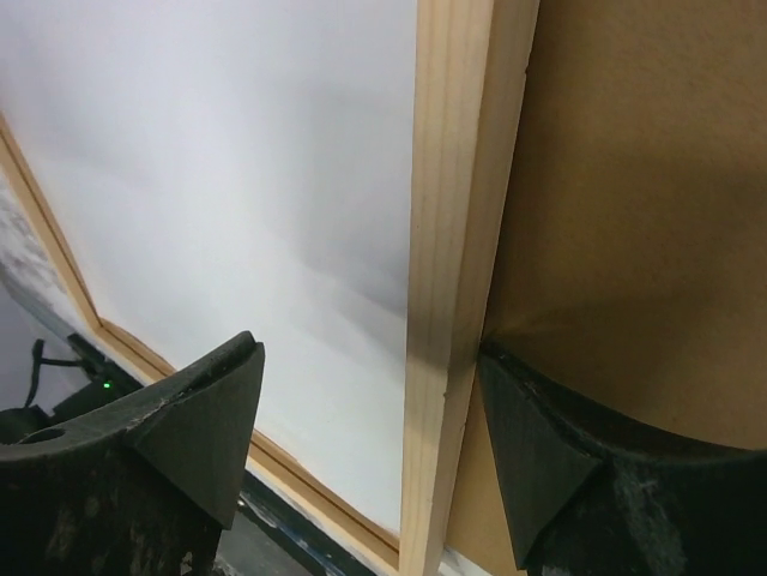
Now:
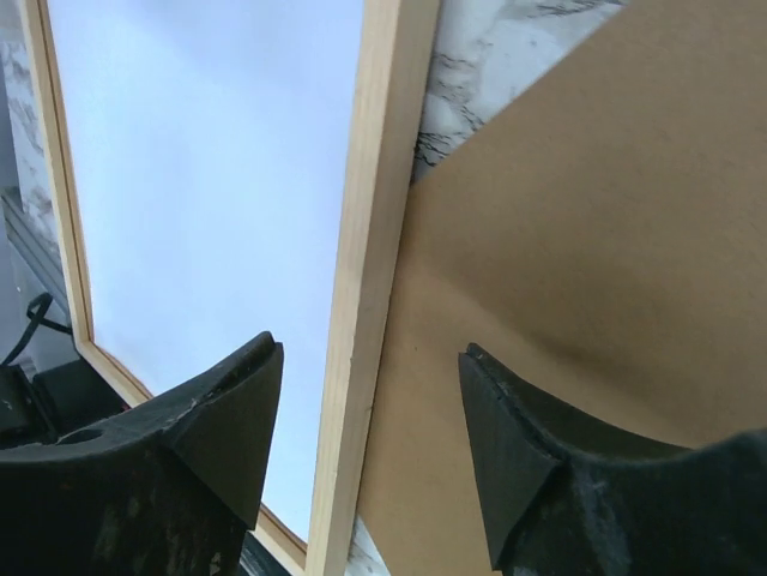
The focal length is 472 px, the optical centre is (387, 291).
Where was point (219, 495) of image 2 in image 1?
on the gripper
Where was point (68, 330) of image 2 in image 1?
[79, 362]
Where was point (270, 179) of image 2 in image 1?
[120, 199]
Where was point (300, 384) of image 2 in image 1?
hidden
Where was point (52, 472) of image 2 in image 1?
on the gripper
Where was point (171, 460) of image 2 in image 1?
on the gripper
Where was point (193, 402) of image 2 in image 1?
on the gripper
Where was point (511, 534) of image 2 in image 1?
on the gripper
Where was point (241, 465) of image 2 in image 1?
on the gripper
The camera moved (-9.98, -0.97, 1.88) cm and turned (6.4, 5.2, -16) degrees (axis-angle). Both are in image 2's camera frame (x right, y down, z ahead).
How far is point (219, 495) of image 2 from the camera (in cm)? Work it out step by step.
Same point in image 1: it moves with the camera, so can't triangulate
Depth by eye ≈ 10.1 cm
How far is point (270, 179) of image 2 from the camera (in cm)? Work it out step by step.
Same point in image 1: (120, 199)
Lens distortion: small
With the camera's turn undone = (120, 199) rotated by (-6.4, -5.2, 16) degrees = (99, 171)
Parallax in x = 99 − 270 = -171 px
Pixels from centre = 99 − 387 = -288 px
Depth = (focal length × move right − pixels from centre × move ahead) ÷ parallax = (472 × (-9.98) − (-288) × 1.88) ÷ (-171) = (-4710.56 − (-541.44)) ÷ (-171) = -4169.12 ÷ (-171) = 24.4 cm
